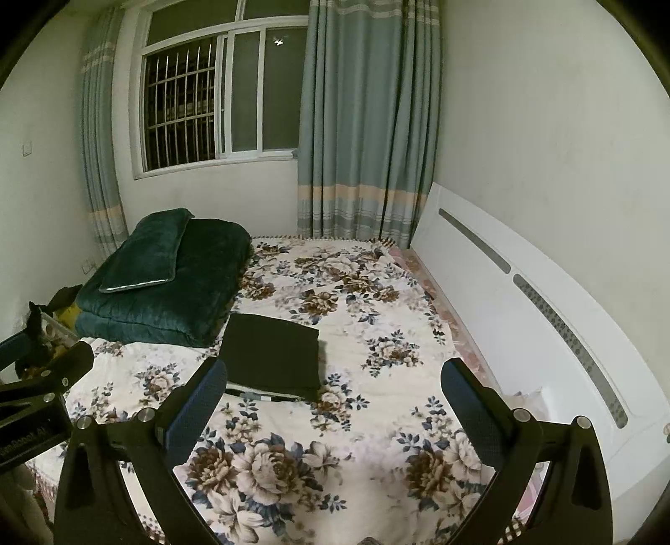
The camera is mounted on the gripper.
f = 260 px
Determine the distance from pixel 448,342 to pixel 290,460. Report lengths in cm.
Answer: My estimate is 56.1 centimeters.
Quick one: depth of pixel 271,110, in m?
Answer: About 1.132 meters from the camera.
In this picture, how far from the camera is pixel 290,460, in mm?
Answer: 434 millimeters or so.
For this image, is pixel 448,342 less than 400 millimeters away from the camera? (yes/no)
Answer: no
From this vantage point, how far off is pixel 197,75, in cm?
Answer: Looks like 97.3 centimeters.
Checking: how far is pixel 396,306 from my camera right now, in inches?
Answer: Depth: 34.5 inches.
